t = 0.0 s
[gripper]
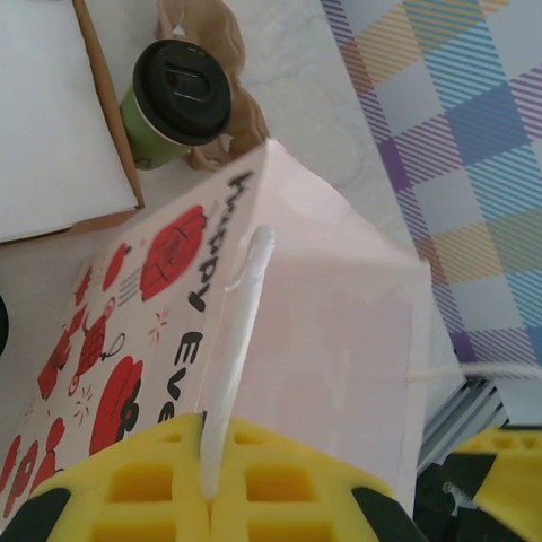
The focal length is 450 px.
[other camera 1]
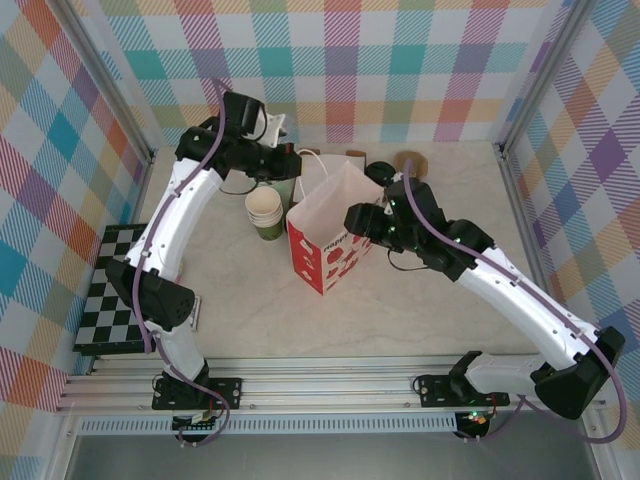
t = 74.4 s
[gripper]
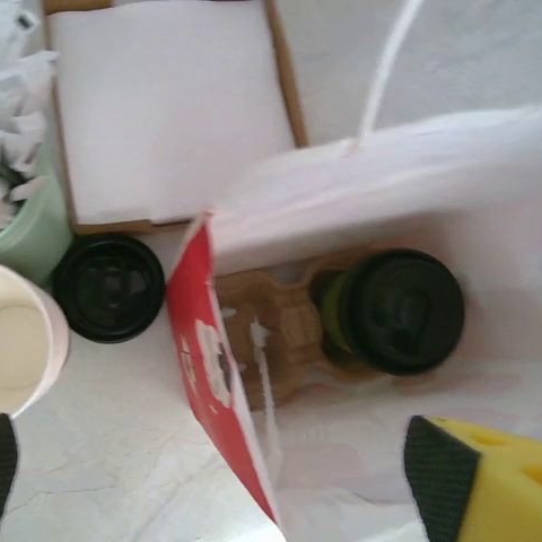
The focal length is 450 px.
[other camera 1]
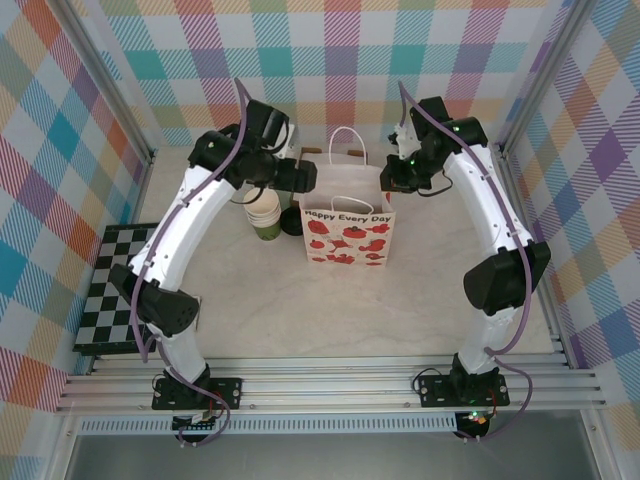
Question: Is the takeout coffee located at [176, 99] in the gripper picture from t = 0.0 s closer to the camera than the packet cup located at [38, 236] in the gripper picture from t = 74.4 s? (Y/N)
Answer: N

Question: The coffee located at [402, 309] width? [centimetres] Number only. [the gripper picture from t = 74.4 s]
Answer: 8.5

